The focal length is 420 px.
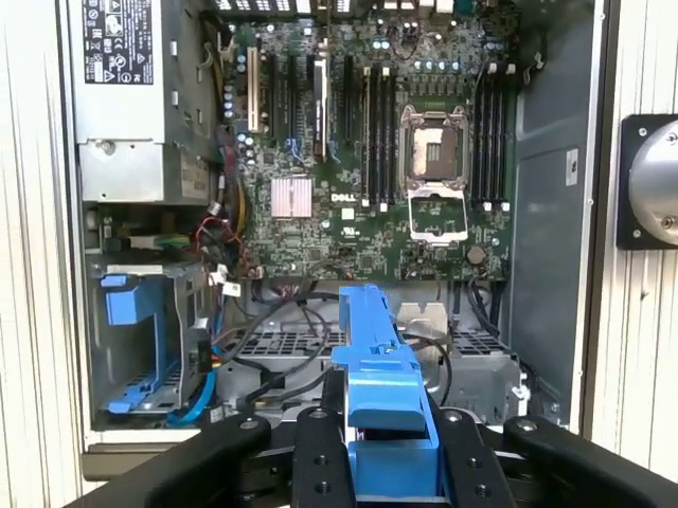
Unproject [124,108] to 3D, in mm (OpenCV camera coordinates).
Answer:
(-163, -111, 308)

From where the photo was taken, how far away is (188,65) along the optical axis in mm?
361

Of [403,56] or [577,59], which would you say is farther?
[403,56]

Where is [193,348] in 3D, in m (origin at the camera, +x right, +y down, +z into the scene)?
(-0.134, 0.084, 0.375)

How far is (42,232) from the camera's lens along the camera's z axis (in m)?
0.484

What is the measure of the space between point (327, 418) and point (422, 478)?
25mm

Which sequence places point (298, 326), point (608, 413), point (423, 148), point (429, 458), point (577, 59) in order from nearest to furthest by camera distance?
1. point (429, 458)
2. point (577, 59)
3. point (423, 148)
4. point (298, 326)
5. point (608, 413)

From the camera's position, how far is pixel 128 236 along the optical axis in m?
0.369

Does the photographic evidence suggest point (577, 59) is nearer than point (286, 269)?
Yes

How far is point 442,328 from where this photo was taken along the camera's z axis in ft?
1.311

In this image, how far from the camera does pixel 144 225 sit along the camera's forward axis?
0.396 metres

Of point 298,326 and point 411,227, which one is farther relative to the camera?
point 298,326

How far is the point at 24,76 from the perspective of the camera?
464 millimetres

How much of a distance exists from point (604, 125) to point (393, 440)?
328 mm

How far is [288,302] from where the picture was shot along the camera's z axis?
1.508 ft

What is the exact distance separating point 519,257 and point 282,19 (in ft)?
1.208

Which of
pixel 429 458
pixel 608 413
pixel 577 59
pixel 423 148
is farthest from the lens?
pixel 608 413

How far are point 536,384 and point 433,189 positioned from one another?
8.88 inches

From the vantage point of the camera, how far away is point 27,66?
0.462m

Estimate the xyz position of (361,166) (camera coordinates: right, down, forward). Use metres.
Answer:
(0.023, -0.100, 0.463)

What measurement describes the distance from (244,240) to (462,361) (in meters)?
0.264

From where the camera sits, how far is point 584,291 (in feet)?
1.092

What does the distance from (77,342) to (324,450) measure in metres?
0.310
